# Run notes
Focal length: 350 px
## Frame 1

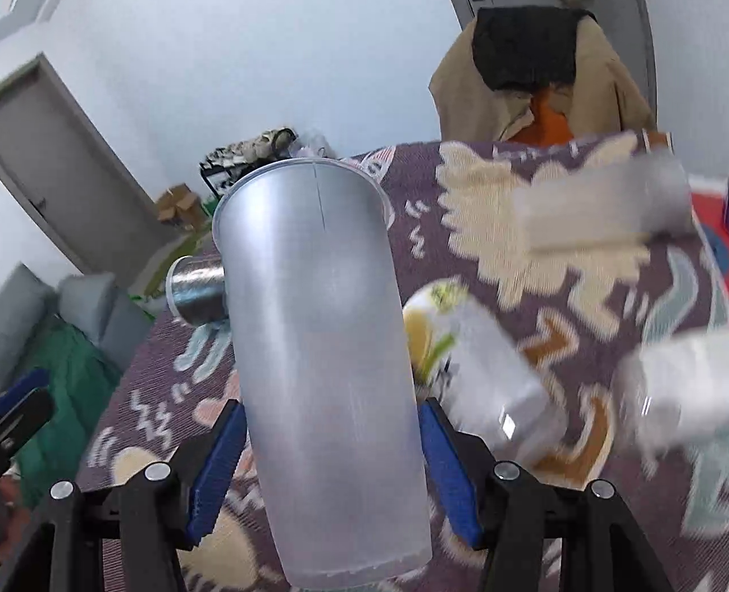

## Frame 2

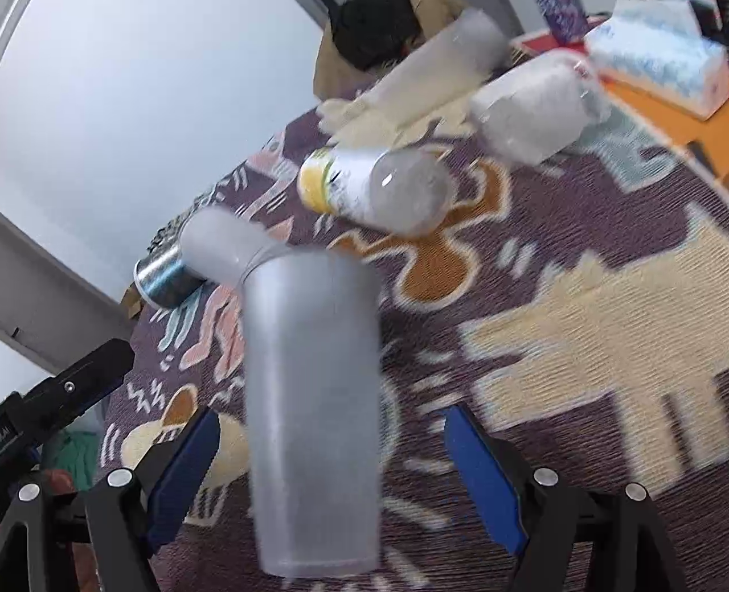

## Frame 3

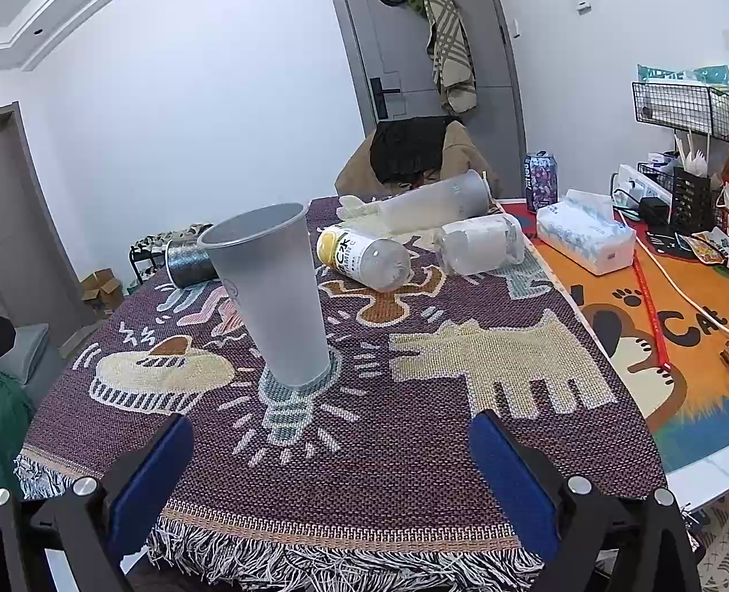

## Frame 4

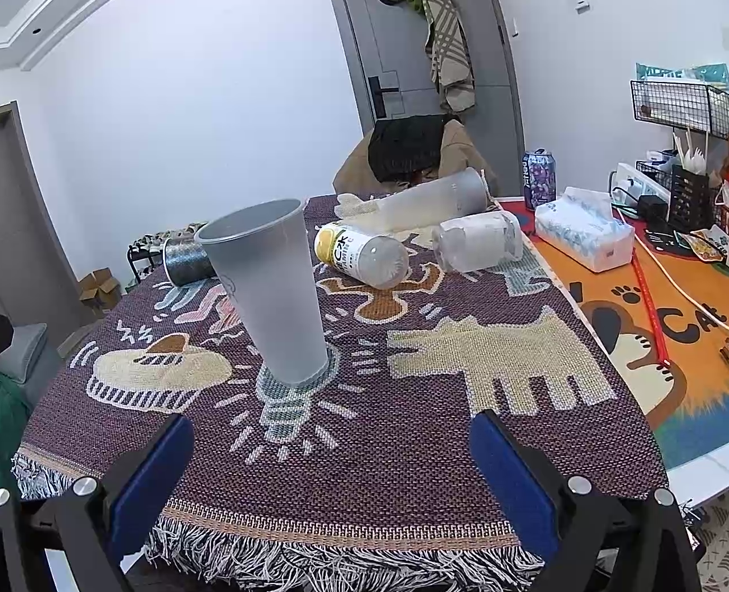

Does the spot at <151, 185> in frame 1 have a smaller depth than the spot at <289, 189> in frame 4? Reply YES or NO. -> NO
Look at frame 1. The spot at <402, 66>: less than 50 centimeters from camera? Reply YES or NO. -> NO
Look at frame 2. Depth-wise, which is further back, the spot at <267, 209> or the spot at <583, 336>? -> The spot at <267, 209>
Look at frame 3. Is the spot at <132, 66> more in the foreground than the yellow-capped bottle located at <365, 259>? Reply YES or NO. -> NO
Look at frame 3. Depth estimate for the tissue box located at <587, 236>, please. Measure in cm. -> About 37.9 centimeters
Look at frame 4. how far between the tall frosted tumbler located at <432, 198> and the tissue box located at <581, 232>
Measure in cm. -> About 26.3 centimeters
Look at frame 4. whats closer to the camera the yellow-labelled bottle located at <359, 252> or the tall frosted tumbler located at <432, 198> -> The yellow-labelled bottle
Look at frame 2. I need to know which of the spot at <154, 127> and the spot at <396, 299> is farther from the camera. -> The spot at <154, 127>
